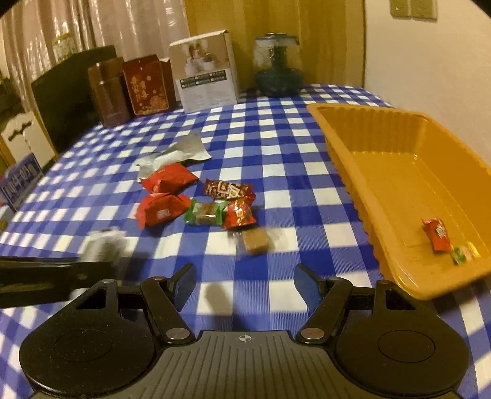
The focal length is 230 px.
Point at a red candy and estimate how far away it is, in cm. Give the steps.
Pixel: (171, 178)
Edges: (148, 191), (187, 169)
Span in pixels = sqrt((187 - 148)^2 + (191 - 169)^2) = 45 px
Actual span ≈ 5.5 cm
Depth = focal length * actual span / span in pixels = 230 * 5.5 / 45 = 28.1 cm
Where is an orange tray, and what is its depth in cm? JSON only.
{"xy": [404, 171], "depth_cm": 25.4}
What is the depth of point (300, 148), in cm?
31.9
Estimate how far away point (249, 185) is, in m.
0.264
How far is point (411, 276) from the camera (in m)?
0.091
